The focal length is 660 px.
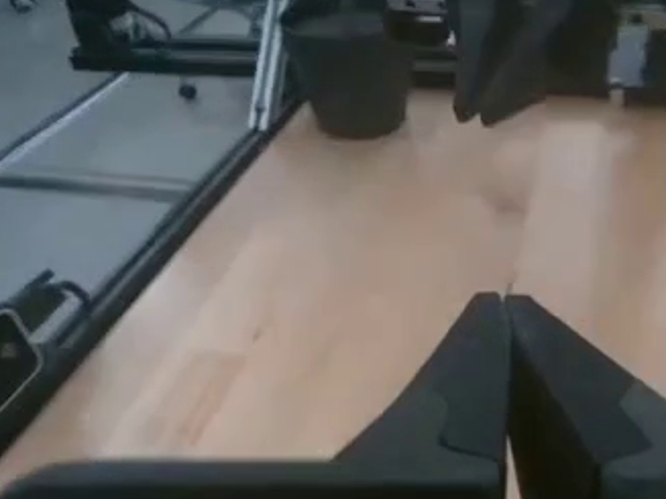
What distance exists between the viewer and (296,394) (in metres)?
0.365

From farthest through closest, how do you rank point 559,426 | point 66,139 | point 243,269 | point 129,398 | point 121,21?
1. point 66,139
2. point 121,21
3. point 243,269
4. point 129,398
5. point 559,426

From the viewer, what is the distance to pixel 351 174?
0.540 m

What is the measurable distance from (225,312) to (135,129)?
2.396 meters

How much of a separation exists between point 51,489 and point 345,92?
53.9 centimetres

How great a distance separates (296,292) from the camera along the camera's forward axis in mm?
432

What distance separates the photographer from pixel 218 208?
20.79 inches

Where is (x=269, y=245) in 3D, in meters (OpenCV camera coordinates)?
(-0.042, -0.003, 0.478)

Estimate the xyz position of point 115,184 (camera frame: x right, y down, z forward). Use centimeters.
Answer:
(-70.9, -21.9, 233.2)

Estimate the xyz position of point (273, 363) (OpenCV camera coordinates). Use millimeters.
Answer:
(-32, 64, 386)

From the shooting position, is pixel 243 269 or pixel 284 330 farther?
pixel 243 269

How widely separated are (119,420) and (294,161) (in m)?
0.271

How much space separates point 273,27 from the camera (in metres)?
0.620

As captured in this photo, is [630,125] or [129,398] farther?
[630,125]

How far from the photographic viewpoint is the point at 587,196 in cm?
47.0

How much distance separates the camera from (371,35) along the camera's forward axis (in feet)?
1.723

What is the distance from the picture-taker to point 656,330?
1.171 ft

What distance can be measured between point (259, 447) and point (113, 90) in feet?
9.571

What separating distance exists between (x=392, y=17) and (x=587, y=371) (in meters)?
0.322

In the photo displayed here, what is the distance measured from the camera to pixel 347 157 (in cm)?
56.3

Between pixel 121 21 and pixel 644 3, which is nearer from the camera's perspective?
pixel 644 3

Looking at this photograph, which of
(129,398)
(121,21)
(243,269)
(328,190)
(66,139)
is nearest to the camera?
(129,398)

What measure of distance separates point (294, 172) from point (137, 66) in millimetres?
315
